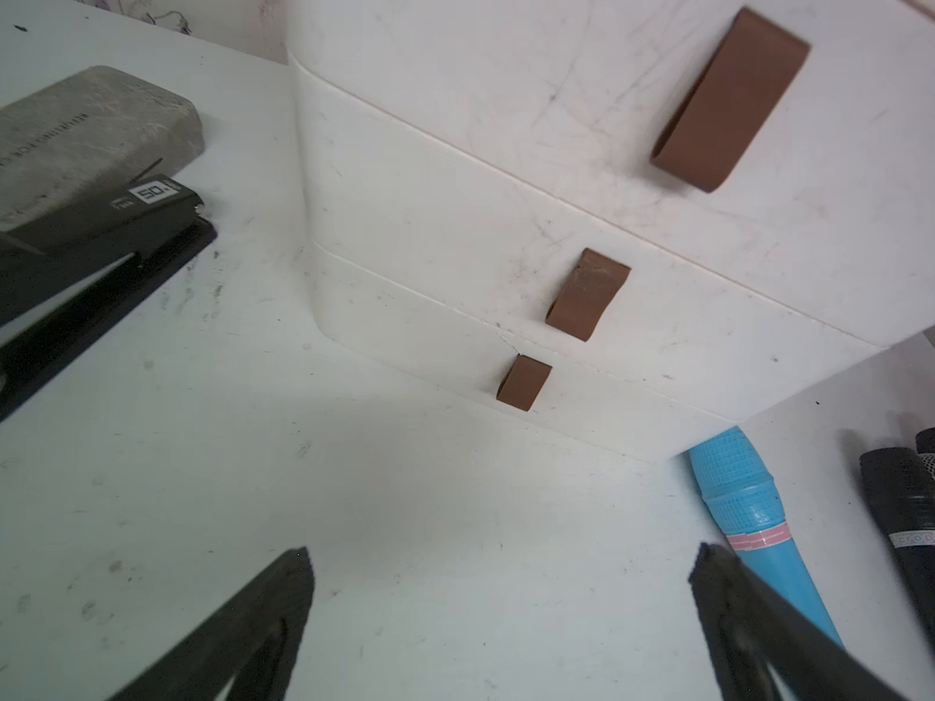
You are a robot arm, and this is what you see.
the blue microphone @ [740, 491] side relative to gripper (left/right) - Right
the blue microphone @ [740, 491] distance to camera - 24.7 centimetres
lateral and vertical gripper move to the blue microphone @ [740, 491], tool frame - 14.8 centimetres right, 10.0 centimetres down
